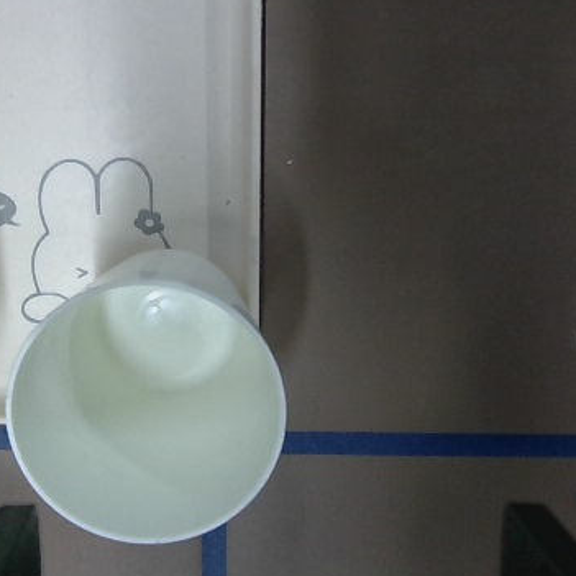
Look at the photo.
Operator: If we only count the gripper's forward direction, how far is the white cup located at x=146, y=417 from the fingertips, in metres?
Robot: 0.105 metres
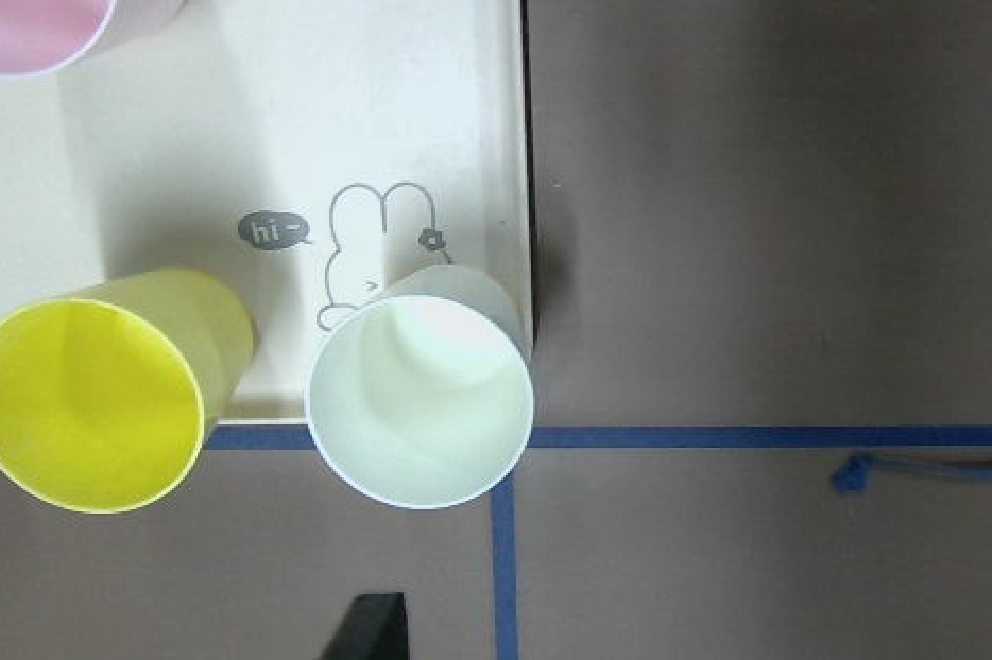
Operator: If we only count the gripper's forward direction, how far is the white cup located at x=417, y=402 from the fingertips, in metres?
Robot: 0.234 metres
